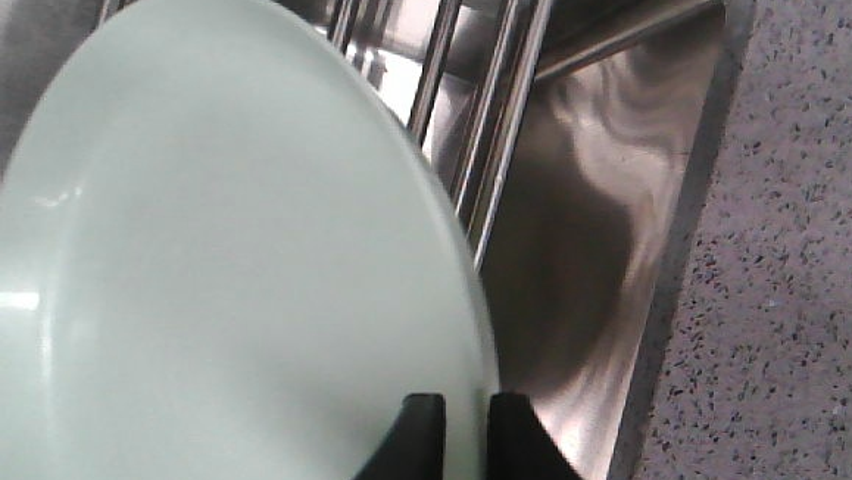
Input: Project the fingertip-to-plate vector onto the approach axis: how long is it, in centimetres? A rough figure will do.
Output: 5 centimetres
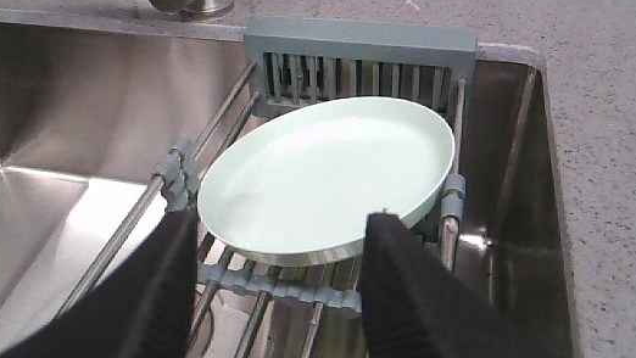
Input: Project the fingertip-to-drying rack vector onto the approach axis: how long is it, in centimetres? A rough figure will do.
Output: 41 centimetres
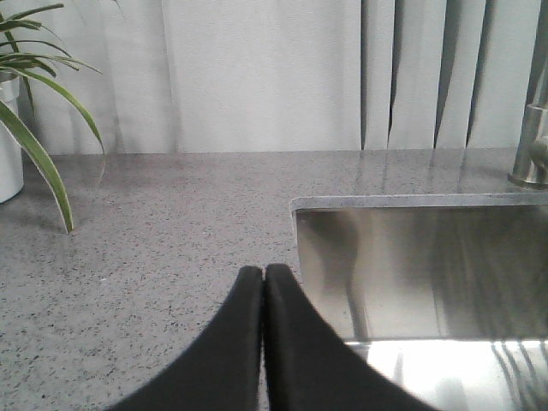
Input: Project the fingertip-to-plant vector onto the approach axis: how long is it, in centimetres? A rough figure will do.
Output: 36 centimetres
